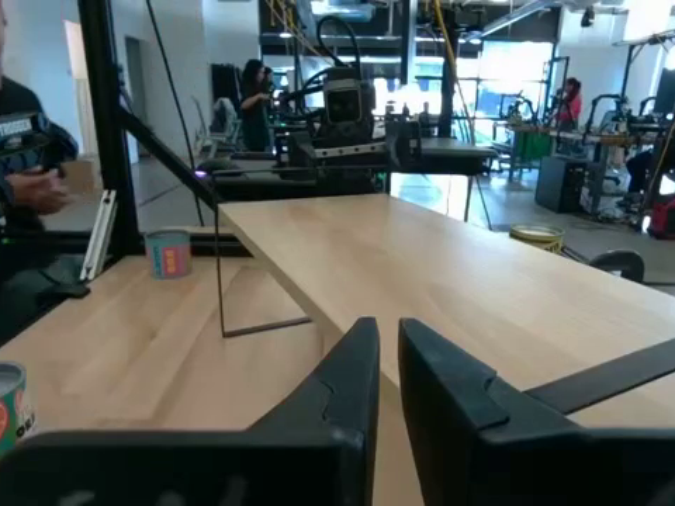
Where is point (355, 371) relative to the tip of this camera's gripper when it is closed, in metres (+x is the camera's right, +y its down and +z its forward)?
(-0.011, 0.001, -0.033)

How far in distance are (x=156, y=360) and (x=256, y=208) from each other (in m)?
0.183

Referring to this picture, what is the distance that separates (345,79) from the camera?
22.32 inches

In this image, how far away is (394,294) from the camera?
0.260 metres

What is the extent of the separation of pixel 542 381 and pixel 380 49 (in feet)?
12.295

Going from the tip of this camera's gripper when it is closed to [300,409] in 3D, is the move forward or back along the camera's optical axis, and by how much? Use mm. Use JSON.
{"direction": "back", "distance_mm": 45}

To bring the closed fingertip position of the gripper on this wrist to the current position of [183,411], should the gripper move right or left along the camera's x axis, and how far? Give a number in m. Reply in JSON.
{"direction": "left", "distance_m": 0.143}

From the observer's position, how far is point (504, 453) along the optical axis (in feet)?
0.175

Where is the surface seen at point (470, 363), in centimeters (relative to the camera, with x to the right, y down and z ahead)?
(2.3, 1.9, 7.9)

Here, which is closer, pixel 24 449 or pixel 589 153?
pixel 24 449

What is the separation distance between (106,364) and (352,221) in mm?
280

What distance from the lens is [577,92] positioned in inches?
150.30

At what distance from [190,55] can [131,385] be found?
4.159 metres

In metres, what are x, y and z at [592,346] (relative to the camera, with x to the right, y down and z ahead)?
(0.120, 0.044, 0.209)

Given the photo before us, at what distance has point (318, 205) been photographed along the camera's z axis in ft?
1.565

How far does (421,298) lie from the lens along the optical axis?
10.03 inches

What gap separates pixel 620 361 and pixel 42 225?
896mm

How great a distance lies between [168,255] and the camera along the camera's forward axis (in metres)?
0.663

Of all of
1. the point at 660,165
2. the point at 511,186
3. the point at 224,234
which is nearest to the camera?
the point at 224,234

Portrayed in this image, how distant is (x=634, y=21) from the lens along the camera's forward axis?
3.701 m

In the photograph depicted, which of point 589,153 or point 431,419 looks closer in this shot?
point 431,419

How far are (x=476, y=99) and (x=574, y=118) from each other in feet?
2.794

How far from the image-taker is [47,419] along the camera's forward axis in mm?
374

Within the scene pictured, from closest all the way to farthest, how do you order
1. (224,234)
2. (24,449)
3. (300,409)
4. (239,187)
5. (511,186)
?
(24,449), (300,409), (239,187), (224,234), (511,186)

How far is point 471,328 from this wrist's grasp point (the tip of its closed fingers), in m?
0.128

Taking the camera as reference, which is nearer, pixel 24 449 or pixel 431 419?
pixel 24 449

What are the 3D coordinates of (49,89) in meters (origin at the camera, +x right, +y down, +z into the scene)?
(-2.259, -1.290, 3.625)
